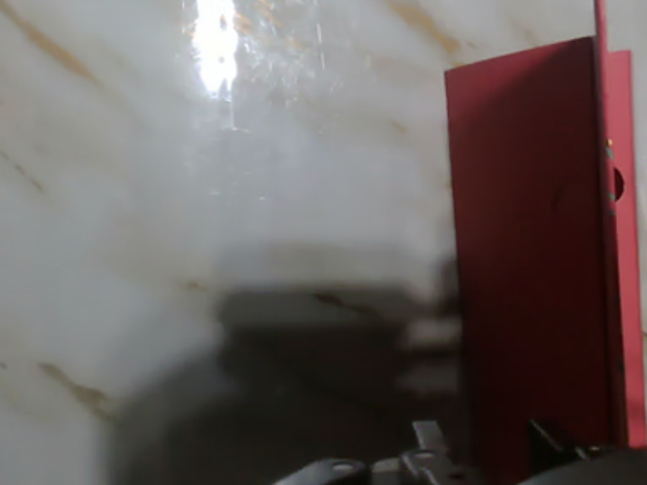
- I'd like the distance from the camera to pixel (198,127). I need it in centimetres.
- 40.4 centimetres.
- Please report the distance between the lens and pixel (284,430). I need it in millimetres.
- 426 millimetres.
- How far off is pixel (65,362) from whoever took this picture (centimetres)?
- 41.1 centimetres.
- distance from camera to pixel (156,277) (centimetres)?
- 41.0 centimetres.
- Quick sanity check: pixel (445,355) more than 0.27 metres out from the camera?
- Yes.
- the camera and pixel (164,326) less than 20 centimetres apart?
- No.
